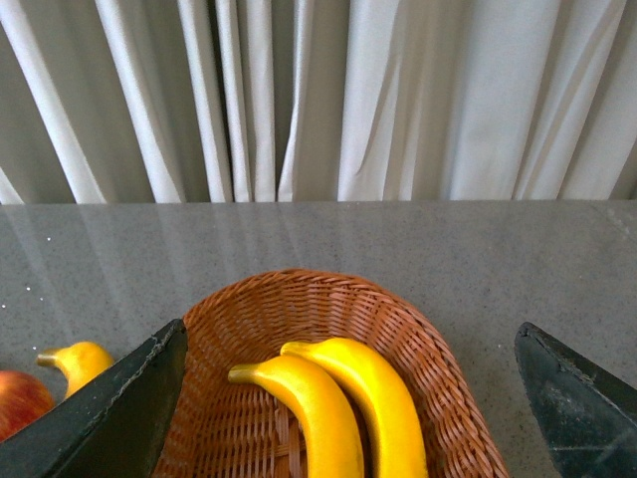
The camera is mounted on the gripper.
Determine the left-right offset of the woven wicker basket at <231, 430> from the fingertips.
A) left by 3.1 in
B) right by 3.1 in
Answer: A)
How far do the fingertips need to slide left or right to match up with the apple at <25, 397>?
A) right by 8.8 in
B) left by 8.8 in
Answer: B)
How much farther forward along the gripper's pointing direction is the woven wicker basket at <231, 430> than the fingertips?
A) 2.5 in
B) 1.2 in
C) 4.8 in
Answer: C)
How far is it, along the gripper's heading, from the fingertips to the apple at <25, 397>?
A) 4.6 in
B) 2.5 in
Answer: A)
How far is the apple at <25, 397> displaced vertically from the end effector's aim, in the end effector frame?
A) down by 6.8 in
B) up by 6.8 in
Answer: A)
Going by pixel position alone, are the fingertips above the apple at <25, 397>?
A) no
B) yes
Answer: B)
